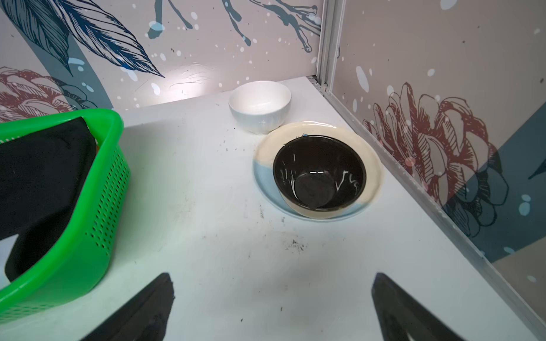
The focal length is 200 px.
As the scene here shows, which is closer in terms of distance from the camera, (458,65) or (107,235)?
(107,235)

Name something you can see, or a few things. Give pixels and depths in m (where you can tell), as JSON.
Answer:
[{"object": "small white bowl", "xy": [259, 107], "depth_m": 0.436}, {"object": "glossy black bowl", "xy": [318, 171], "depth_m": 0.296}, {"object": "cream-and-pale-blue plate", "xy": [294, 133]}]

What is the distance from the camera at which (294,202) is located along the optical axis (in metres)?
0.23

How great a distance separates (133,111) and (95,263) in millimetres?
371

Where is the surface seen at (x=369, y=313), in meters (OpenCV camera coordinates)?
(0.102, 0.141, 0.210)

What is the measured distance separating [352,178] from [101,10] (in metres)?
0.56

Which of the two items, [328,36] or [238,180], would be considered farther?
[328,36]

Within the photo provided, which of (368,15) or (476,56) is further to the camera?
(368,15)

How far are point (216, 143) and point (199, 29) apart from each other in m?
0.27

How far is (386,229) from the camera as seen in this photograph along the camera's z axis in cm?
27.0

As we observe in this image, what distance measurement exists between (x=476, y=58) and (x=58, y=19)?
2.316 ft

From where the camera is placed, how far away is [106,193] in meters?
0.25

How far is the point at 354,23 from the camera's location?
43.6 centimetres

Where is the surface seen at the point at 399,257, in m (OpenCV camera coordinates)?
(0.155, 0.100, 0.246)

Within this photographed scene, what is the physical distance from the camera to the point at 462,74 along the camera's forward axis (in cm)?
26.5

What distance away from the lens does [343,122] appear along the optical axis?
0.42m

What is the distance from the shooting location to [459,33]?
25.9 centimetres

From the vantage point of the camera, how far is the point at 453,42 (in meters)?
0.27
